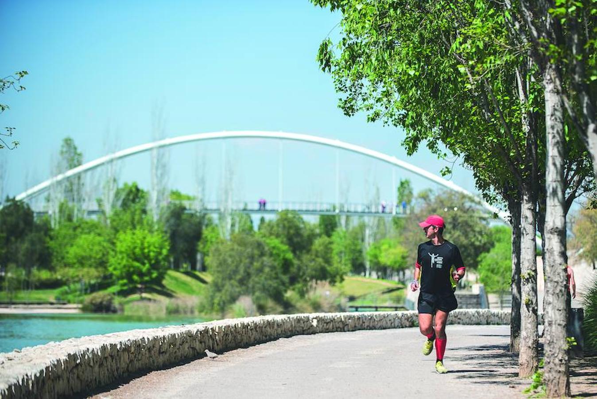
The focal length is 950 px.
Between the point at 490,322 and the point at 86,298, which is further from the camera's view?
the point at 86,298

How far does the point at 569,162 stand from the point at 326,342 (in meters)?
6.90

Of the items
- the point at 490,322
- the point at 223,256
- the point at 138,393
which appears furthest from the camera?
the point at 223,256

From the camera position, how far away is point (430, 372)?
1291cm

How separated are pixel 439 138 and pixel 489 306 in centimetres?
3629

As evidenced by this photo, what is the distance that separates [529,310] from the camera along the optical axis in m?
12.4

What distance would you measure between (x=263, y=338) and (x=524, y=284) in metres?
7.85

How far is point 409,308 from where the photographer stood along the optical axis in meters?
57.1

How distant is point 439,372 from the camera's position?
1262 centimetres

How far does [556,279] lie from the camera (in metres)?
9.69

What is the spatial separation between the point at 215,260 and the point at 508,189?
52.6 metres

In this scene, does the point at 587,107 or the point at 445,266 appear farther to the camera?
the point at 445,266

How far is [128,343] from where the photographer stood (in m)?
11.9

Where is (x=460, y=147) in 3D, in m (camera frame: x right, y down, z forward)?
(2.55, -0.82, 15.00)

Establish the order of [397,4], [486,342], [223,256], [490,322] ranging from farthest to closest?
[223,256]
[490,322]
[486,342]
[397,4]

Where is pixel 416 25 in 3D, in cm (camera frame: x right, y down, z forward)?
(165, -243, 1338)

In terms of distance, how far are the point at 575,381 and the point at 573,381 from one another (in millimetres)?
66

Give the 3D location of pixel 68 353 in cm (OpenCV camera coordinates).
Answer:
(-235, 157, 974)

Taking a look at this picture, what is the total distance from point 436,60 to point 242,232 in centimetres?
6093

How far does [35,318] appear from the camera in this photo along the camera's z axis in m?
62.0

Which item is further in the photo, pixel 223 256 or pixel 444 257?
pixel 223 256

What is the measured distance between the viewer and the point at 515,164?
43.4ft

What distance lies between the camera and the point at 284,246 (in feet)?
251
